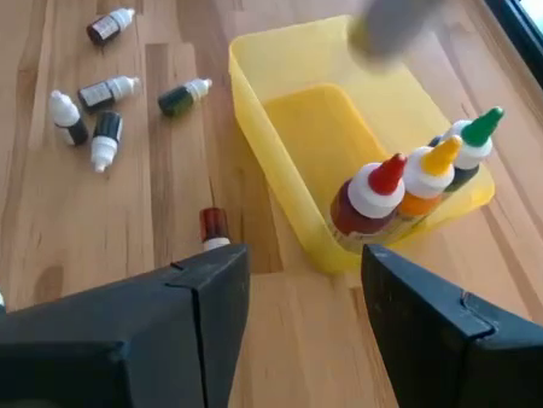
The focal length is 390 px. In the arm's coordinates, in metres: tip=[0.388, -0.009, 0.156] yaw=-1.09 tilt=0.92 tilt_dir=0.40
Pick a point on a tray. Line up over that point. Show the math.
Tray: at (302, 117)
Going straight down, the gripper lands at: (264, 355)
Gap right in the picture: about 0.029 m
Gap up in the picture: about 0.196 m
Picture right, in the arm's axes = (cos(yaw), sin(yaw)) = (cos(-1.09), sin(-1.09)) = (0.462, -0.887)
Picture up, in the arm's axes = (-sin(yaw), cos(yaw)) = (0.887, 0.462)
Move = gap right * picture right + gap up * picture up = 0.029 * (0.462, -0.887) + 0.196 * (0.887, 0.462) = (0.187, 0.065) m
New position = tip + move = (0.388, -0.009) + (0.187, 0.065) = (0.575, 0.056) m
Length of the move = sqrt(0.187^2 + 0.065^2) = 0.198 m
Lined up before moving (within 0.02 m)? 0.198 >= 0.02, so no
